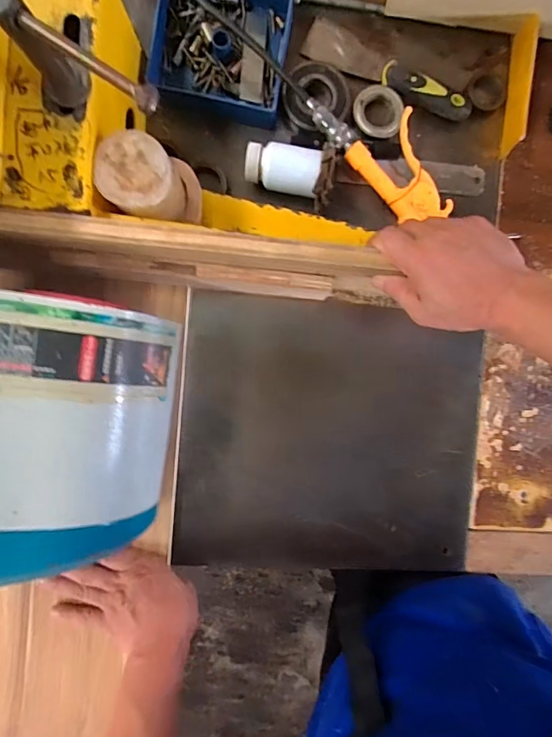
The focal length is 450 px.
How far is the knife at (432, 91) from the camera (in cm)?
52.8
